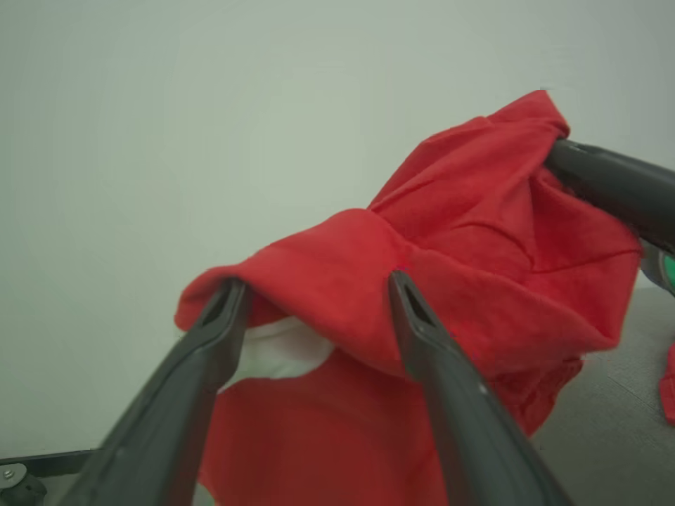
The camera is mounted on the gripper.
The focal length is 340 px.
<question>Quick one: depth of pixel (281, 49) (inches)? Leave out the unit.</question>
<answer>18.4</answer>
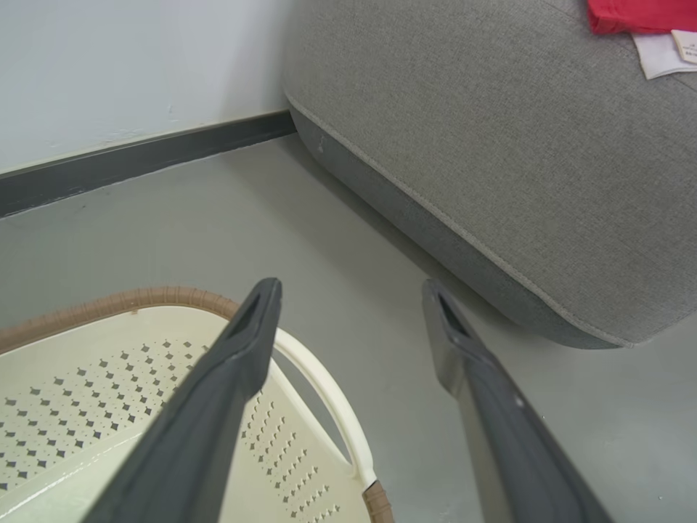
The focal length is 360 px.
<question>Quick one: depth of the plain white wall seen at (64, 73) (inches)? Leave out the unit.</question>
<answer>13.5</answer>
